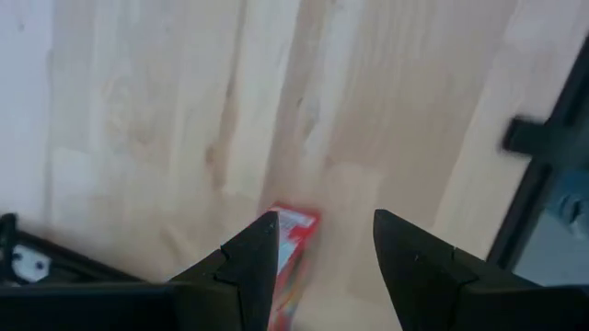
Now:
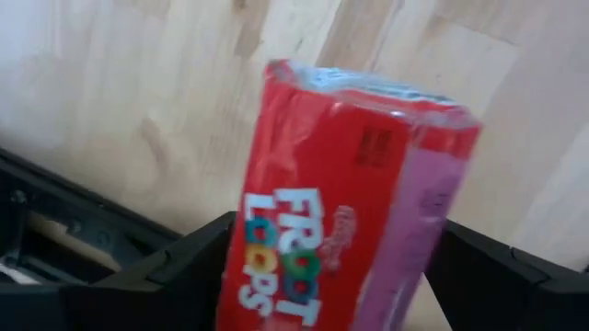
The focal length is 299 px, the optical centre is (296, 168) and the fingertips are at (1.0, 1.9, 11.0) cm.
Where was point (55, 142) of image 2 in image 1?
[110, 245]
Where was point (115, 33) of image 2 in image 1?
[139, 178]
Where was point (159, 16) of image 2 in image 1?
[164, 168]
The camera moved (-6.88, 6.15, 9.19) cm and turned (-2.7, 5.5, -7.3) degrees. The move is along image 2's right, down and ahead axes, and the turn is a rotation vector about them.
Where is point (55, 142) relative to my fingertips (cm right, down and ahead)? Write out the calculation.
Match in image 1: (110, 245)
Lens distortion: small
Corrected for the turn = (110, 245) rotated by (2.7, -5.5, 7.3) degrees = (61, 208)
Shift in y = 208 − 142 = 66 px
Pixels from centre = 208 − 168 = 40 px
Depth = (focal length × move down − pixels from centre × move ahead) ÷ shift = (299 × 6.15 − 40 × 9.19) ÷ 66 = (1838.85 − 367.6) ÷ 66 = 1471.25 ÷ 66 = 22.3 cm
Right of the camera ≈ -18.3 cm
Down from the camera ≈ -2.0 cm
From the fingertips = (right, down, depth) − fingertips = (-18.3, -2.0, 22.3) − (1.0, 1.9, 11.0) = (-19.3, -3.9, 11.3) cm
Between the fingers? no
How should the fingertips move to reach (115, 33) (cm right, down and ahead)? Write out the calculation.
Match in image 1: (139, 178)
Lens distortion: small
Corrected for the turn = (139, 178) rotated by (2.7, -5.5, 7.3) degrees = (101, 141)
Shift in y = 141 − 33 = 108 px
Pixels from centre = 141 − 168 = -27 px
Depth = (focal length × move down − pixels from centre × move ahead) ÷ shift = (299 × 6.15 − (-27) × 9.19) ÷ 108 = (1838.85 − (-248.13)) ÷ 108 = 2086.98 ÷ 108 = 19.3 cm
Right of the camera ≈ -11.8 cm
Down from the camera ≈ -8.9 cm
From the fingertips = (right, down, depth) − fingertips = (-11.8, -8.9, 19.3) − (1.0, 1.9, 11.0) = (-12.8, -10.8, 8.3) cm
Between the fingers? no
